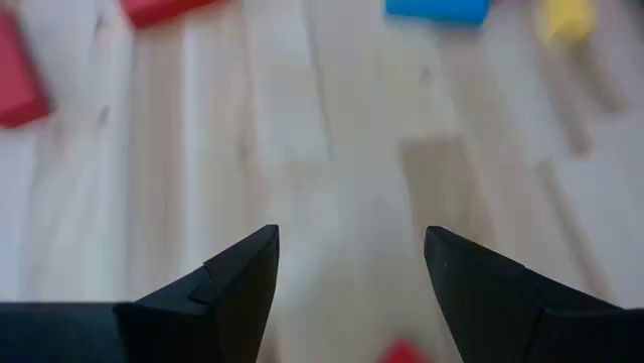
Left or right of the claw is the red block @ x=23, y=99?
Left, judging by the image.
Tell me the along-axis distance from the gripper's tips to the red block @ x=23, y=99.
3.8 inches from the fingertips.
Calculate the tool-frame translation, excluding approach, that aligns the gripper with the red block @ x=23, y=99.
The gripper should go 7.4 inches to the left and 1.5 inches up.
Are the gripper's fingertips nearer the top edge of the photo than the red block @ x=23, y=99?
No.
